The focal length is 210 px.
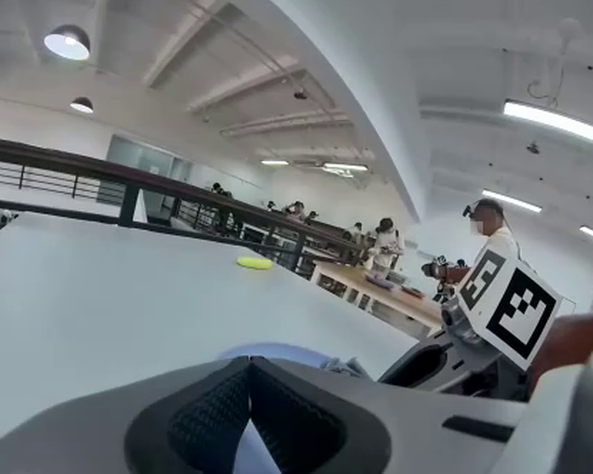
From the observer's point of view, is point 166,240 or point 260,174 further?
point 260,174

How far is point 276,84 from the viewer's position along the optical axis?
3.925 meters

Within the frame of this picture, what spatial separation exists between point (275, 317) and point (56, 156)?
3.104 ft

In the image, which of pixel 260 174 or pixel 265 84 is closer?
pixel 265 84

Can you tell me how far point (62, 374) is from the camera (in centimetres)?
10.4

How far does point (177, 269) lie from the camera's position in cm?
49.8

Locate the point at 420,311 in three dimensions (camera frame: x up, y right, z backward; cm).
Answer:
(-43.8, 77.0, -123.8)

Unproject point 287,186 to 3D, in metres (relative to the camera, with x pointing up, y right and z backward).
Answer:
(1.448, -0.219, -6.137)

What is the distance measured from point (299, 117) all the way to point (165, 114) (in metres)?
3.872

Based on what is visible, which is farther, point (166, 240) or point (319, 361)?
point (166, 240)

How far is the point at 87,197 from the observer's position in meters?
4.069

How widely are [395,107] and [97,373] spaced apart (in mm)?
3309

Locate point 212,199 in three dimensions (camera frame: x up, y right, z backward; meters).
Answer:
(0.202, -0.429, -1.051)

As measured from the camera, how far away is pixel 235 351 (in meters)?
0.237

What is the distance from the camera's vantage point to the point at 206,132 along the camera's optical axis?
6.060m

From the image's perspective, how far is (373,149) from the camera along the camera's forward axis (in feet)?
8.530

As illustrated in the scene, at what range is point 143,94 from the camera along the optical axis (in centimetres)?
442.4

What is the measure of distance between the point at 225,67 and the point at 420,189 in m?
4.684

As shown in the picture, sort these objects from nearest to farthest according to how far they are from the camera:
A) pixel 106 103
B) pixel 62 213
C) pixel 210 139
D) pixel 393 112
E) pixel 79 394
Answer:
pixel 79 394, pixel 62 213, pixel 393 112, pixel 106 103, pixel 210 139

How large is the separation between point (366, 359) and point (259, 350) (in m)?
0.259

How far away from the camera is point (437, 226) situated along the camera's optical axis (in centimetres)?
523.7

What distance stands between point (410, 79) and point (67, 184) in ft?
25.655

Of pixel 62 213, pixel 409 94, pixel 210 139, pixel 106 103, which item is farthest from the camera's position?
pixel 210 139
